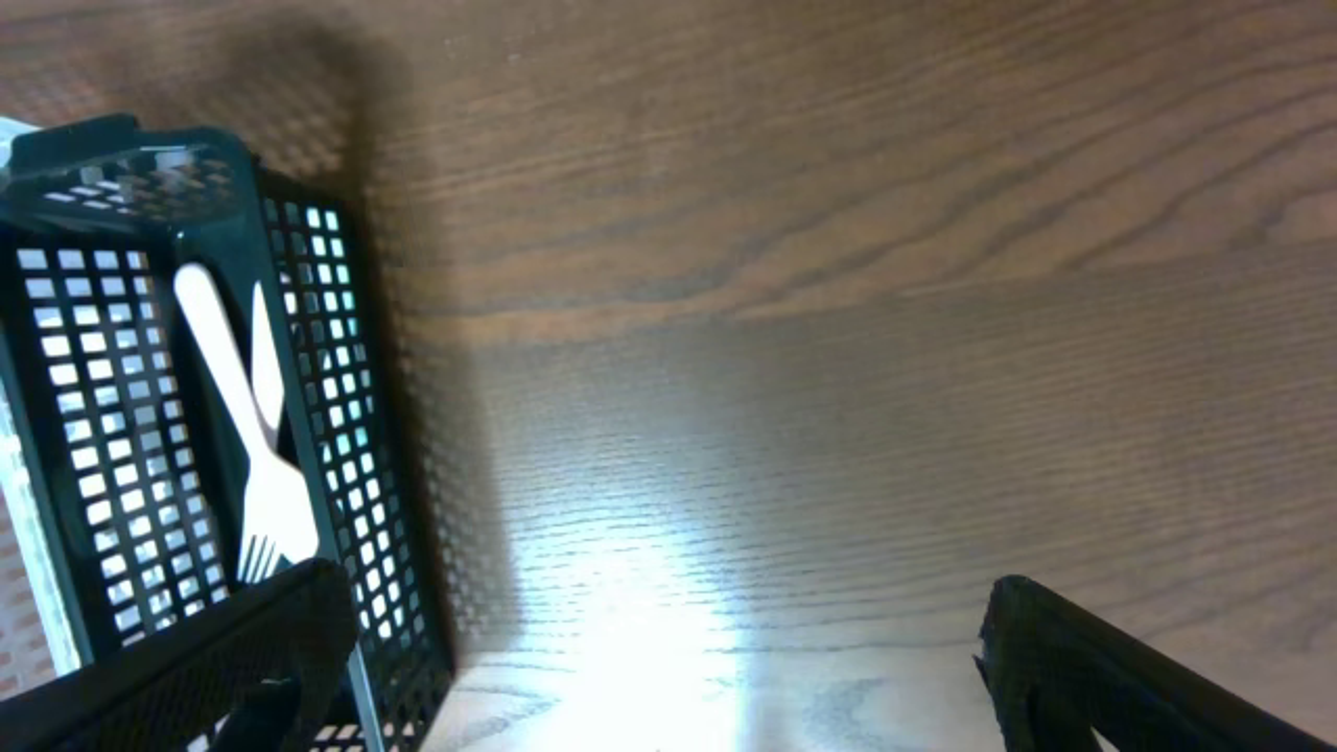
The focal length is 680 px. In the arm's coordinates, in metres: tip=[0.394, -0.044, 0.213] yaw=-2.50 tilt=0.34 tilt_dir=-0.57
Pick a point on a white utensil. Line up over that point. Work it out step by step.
White utensil: at (276, 502)
Where the gripper would land: (725, 396)
Gap right in the image ≈ -0.222 m
Gap up in the image ≈ -0.056 m
Image right, in the arm's axes = (cos(yaw), sin(yaw)) = (cos(-2.50), sin(-2.50)) = (-0.801, -0.598)
Image up, in the arm's axes = (-sin(yaw), cos(yaw)) = (0.598, -0.801)
Move = gap right × image right + gap up × image up = -0.222 × (-0.801, -0.598) + (-0.056) × (0.598, -0.801) = (0.144, 0.178) m
Target = tip + move = (0.394, -0.044) + (0.144, 0.178) = (0.538, 0.134) m
Distance to move = √(0.144² + 0.178²) = 0.229 m
Already lined up (within 0.02 m)? 0.229 ≥ 0.02, so no
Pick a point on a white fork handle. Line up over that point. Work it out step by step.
White fork handle: at (197, 293)
Where the gripper would land: (725, 396)
Gap right in the image ≈ -0.263 m
Gap up in the image ≈ 0.047 m
Image right, in the arm's axes = (cos(yaw), sin(yaw)) = (cos(-2.50), sin(-2.50)) = (-0.801, -0.598)
Image up, in the arm's axes = (-sin(yaw), cos(yaw)) = (0.598, -0.801)
Move = gap right × image right + gap up × image up = -0.263 × (-0.801, -0.598) + 0.047 × (0.598, -0.801) = (0.239, 0.120) m
Target = tip + move = (0.394, -0.044) + (0.239, 0.120) = (0.633, 0.076) m
Distance to move = √(0.239² + 0.120²) = 0.267 m
Already lined up (within 0.02 m)? 0.267 ≥ 0.02, so no
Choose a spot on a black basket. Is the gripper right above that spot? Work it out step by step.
Black basket: at (132, 201)
Where the gripper would land: (725, 396)
Gap right in the image ≈ -0.254 m
Gap up in the image ≈ 0.086 m
Image right, in the arm's axes = (cos(yaw), sin(yaw)) = (cos(-2.50), sin(-2.50)) = (-0.801, -0.598)
Image up, in the arm's axes = (-sin(yaw), cos(yaw)) = (0.598, -0.801)
Move = gap right × image right + gap up × image up = -0.254 × (-0.801, -0.598) + 0.086 × (0.598, -0.801) = (0.255, 0.083) m
Target = tip + move = (0.394, -0.044) + (0.255, 0.083) = (0.649, 0.039) m
Distance to move = √(0.255² + 0.083²) = 0.268 m
Lined up (within 0.02 m)? 0.268 ≥ 0.02, so no
